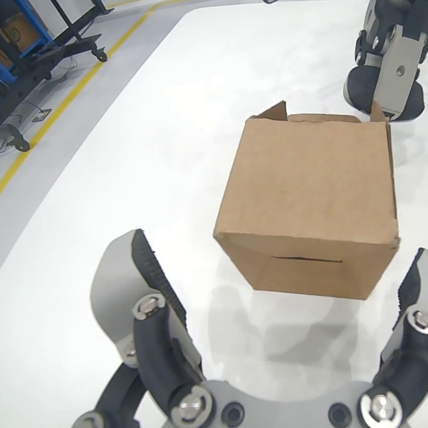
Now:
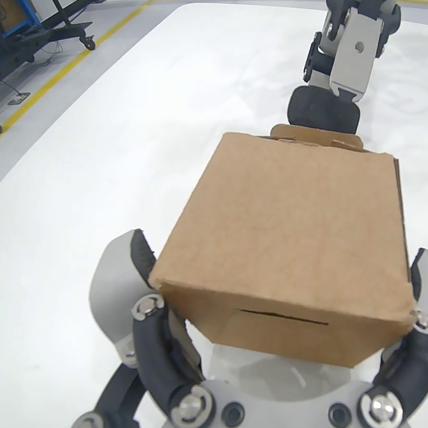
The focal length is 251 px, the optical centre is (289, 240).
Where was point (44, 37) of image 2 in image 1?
[59, 53]
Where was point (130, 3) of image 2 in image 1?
[136, 11]
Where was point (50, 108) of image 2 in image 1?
[73, 122]
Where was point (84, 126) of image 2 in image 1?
[117, 135]
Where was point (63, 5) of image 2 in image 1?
[72, 21]
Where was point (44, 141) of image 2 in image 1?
[83, 151]
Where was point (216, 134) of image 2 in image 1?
[233, 132]
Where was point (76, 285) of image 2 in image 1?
hidden
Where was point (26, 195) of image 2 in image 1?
[75, 199]
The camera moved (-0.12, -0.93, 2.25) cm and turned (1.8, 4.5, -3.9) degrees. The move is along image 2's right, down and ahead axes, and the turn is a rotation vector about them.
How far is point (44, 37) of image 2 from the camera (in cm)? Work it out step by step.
In image 1: (59, 53)
Lens distortion: too large to triangulate
Estimated depth ≈ 155.2 cm
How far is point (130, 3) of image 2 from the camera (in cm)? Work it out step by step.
In image 1: (136, 11)
Lens distortion: too large to triangulate
Estimated depth ≈ 228.0 cm
